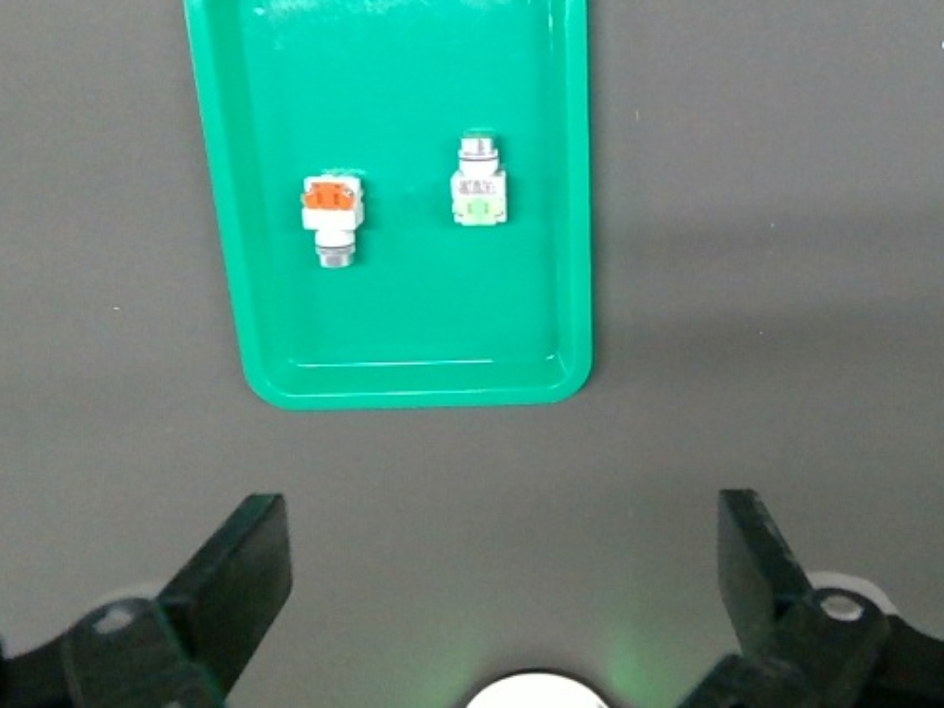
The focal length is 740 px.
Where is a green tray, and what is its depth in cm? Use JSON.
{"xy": [350, 59], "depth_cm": 51.6}
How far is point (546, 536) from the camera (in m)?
0.631
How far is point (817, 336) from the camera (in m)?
0.579
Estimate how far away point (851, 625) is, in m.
0.101
